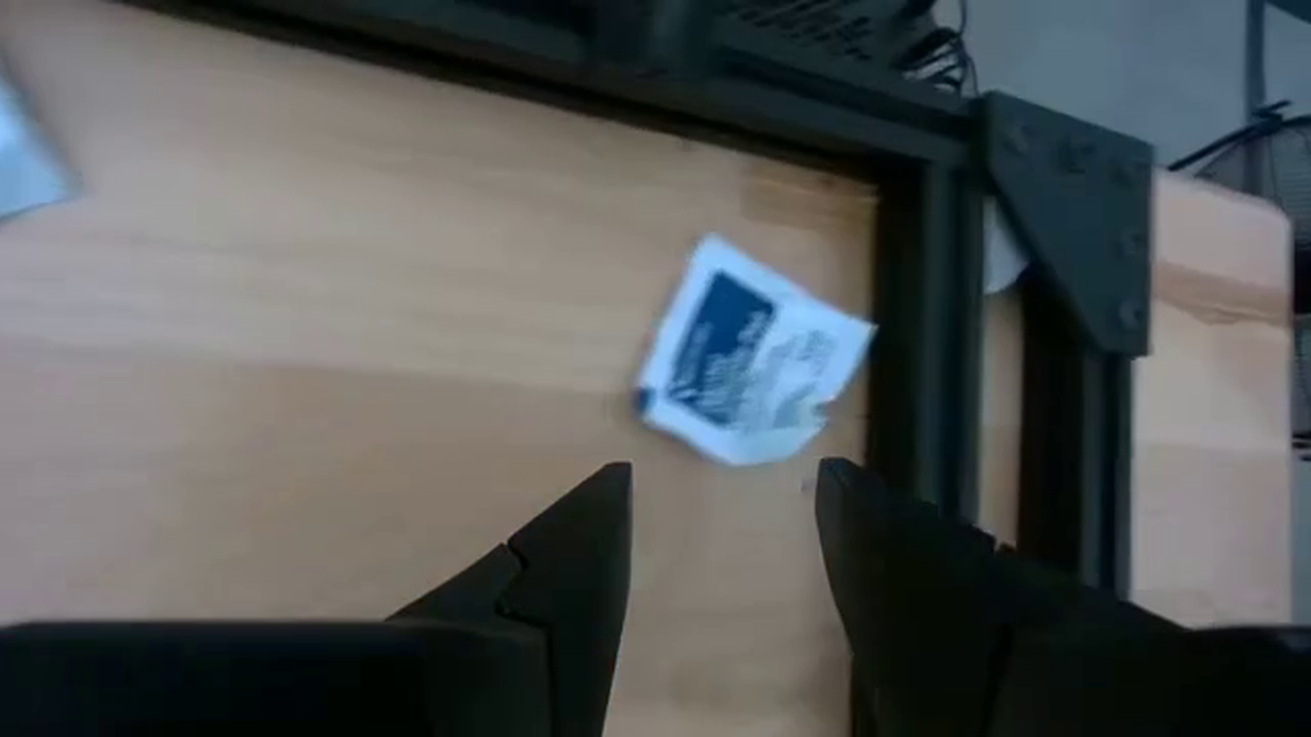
Does this frame include the black frame rail? yes
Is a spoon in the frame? no
Before I do anything, I need to know how wide the white-and-blue packet seen at (x=748, y=379) is. Measure in inches. Just the number. Answer null if you can't see it. 1.8
